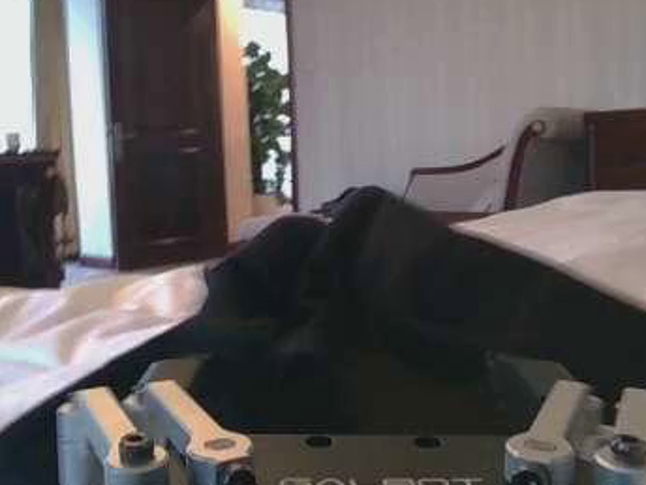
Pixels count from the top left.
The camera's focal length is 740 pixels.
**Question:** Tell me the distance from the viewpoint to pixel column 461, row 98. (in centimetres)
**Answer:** 387.3 centimetres

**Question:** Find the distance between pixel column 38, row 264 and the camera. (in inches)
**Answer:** 127.0 inches

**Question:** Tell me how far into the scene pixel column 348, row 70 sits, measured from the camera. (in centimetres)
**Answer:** 432.4 centimetres

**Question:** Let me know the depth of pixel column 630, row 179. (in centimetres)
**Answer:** 293.8 centimetres

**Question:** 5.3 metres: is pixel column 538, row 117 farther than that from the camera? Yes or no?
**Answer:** no

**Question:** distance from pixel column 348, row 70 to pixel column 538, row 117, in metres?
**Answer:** 1.658 metres

